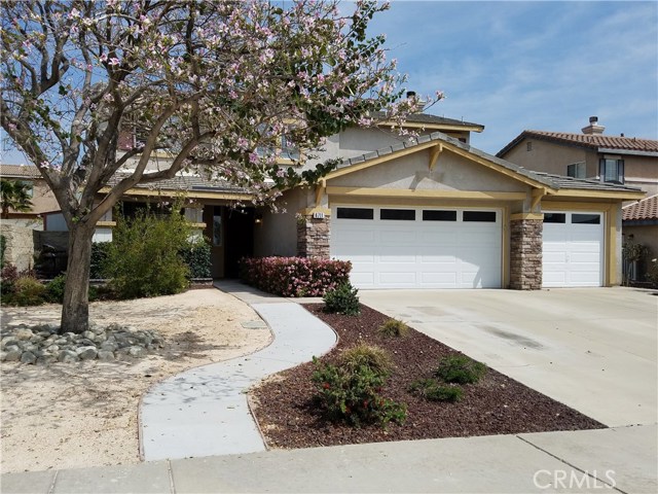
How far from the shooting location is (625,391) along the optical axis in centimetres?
661

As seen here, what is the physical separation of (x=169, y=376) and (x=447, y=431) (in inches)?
136

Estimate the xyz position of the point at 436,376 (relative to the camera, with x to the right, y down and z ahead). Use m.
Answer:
(1.36, 1.64, 6.88)

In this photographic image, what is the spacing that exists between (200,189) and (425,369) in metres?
10.3

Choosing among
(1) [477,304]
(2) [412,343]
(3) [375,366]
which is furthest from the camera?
(1) [477,304]

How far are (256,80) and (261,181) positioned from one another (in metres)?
1.44

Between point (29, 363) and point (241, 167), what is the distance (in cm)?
375

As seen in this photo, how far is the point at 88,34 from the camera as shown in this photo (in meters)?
7.86

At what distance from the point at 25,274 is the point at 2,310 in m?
2.64

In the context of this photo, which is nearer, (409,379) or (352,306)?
(409,379)

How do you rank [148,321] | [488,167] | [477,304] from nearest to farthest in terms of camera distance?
[148,321], [477,304], [488,167]

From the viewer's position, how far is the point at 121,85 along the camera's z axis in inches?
292

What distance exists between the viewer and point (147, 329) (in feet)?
30.7

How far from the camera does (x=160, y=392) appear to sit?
599 centimetres

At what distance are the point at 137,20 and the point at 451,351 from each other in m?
6.06

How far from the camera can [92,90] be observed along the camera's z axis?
882 centimetres

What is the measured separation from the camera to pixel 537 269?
15.9m

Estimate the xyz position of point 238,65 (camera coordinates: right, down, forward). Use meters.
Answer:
(-1.07, -2.14, 6.40)

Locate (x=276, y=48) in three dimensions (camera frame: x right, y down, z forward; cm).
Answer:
(-65, -243, 666)

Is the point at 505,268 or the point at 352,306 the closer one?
the point at 352,306

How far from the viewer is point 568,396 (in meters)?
6.34

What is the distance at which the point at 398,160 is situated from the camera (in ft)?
49.0

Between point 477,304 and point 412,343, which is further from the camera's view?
point 477,304
